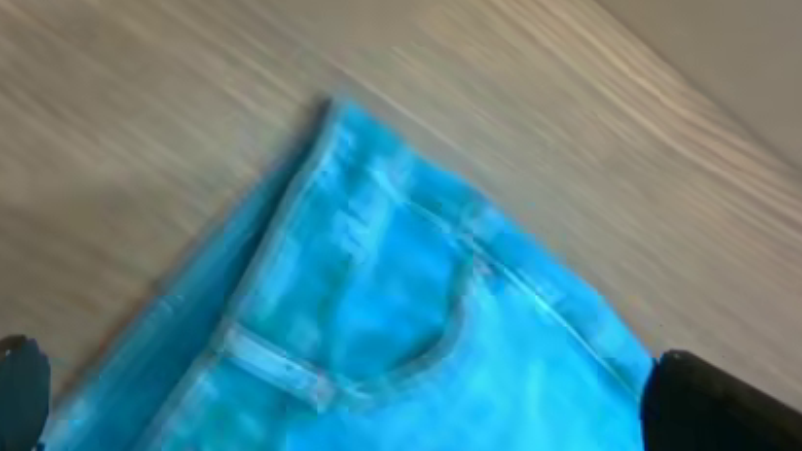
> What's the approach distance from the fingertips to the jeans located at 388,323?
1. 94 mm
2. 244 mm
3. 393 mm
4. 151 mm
4
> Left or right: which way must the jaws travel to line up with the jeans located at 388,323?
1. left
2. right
2
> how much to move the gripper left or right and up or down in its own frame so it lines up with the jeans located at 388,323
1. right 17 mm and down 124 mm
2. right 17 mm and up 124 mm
1
